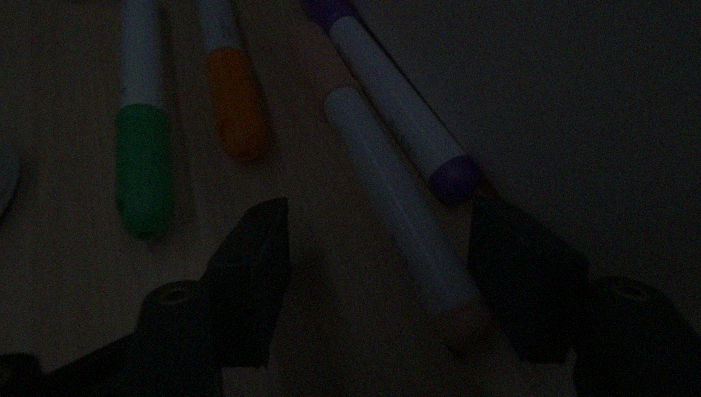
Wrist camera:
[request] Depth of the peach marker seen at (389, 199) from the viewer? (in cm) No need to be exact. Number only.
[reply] 11
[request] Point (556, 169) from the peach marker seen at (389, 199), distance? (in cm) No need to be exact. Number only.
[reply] 4
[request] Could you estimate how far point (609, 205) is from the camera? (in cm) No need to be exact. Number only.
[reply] 7
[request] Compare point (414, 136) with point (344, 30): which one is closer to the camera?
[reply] point (414, 136)
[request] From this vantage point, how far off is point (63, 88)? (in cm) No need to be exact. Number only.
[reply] 15
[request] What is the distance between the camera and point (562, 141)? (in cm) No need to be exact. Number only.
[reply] 8
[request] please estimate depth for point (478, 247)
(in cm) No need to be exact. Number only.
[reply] 9
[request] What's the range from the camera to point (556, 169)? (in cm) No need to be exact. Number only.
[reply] 8
